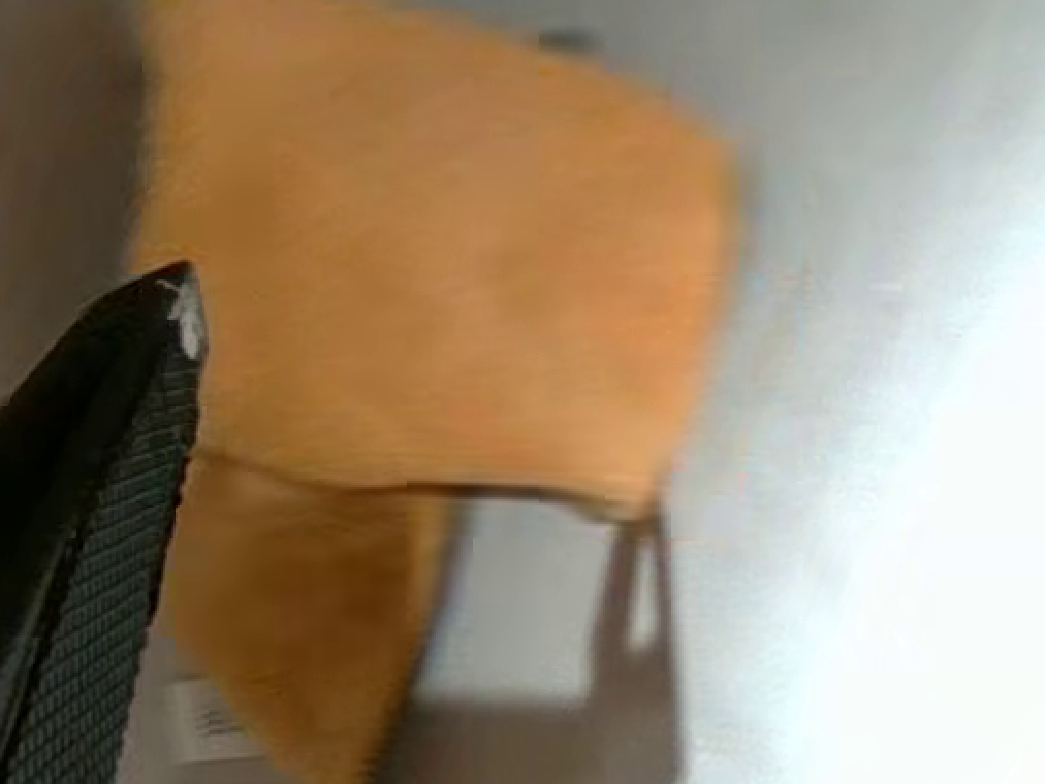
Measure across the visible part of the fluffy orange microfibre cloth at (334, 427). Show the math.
Physical size ≈ 17.3 cm
Edges: (237, 713), (473, 24)
Size in pixels = √((473 − 237)² + (713 − 24)²) = 728 px
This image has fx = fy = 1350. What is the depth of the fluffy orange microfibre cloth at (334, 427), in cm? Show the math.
Distance = focal length × physical size ÷ size in pixels = 1350 × 17.3 ÷ 728 = 32.1 cm
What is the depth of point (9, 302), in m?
0.321
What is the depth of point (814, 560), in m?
0.333
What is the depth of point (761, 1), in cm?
36.0
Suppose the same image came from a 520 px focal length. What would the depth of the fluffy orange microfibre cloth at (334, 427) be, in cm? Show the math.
Distance = focal length × physical size ÷ size in pixels = 520 × 17.3 ÷ 728 = 12.4 cm
